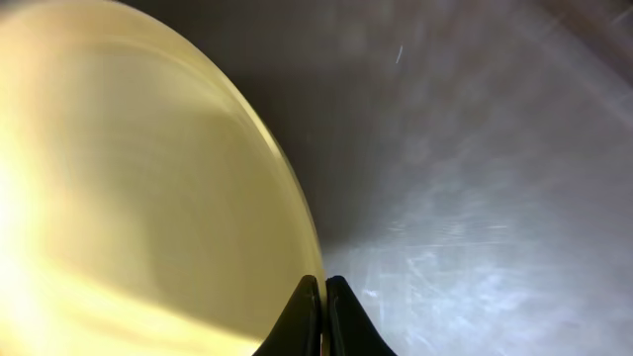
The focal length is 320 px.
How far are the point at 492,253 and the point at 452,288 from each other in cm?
2.4

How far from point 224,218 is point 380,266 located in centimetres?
8.0

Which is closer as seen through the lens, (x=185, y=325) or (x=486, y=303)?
(x=185, y=325)

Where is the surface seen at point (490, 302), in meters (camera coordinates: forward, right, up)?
(0.146, 0.078, -0.057)

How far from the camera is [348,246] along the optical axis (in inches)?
5.79

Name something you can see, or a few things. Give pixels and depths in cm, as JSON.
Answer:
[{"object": "plate", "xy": [129, 198], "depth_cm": 10.4}]

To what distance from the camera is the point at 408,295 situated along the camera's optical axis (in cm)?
14.7

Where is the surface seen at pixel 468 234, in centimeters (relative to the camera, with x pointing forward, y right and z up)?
(14.4, 6.7, -2.5)

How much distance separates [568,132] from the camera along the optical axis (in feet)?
0.454

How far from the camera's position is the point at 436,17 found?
0.452 feet

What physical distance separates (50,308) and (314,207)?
104mm

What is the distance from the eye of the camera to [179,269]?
0.103 metres

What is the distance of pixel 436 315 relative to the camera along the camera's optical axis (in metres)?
0.147

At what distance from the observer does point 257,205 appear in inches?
3.81

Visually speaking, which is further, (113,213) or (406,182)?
(406,182)

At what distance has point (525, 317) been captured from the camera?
0.477 ft
